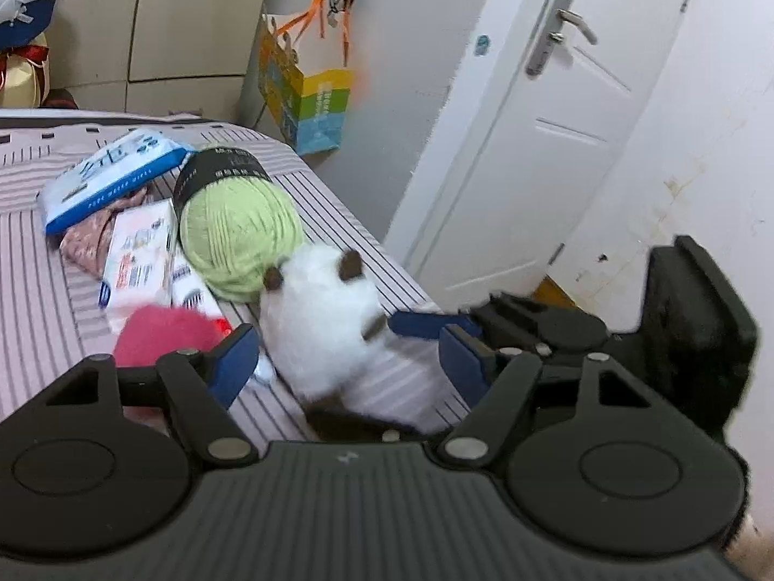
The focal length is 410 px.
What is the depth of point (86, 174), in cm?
25.1
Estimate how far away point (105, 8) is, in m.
0.69
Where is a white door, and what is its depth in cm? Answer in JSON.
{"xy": [558, 92], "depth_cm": 73.7}
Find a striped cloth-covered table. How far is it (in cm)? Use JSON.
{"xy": [15, 293], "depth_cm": 19.7}
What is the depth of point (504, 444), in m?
0.06
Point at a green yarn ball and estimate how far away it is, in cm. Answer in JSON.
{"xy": [238, 238], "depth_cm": 23.5}
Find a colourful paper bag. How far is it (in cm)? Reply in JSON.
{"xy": [308, 103], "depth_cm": 70.5}
